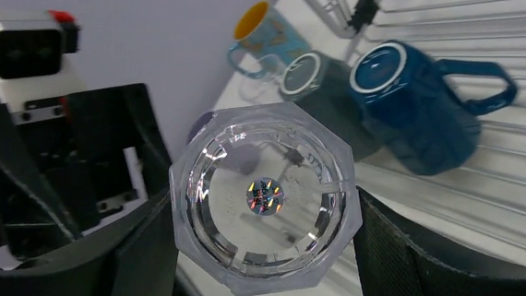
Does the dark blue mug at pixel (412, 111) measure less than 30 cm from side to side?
Yes
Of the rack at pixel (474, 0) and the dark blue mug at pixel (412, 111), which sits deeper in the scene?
rack
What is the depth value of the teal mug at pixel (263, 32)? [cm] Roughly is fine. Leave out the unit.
58
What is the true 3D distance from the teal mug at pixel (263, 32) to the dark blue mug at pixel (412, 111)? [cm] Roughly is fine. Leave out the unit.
37
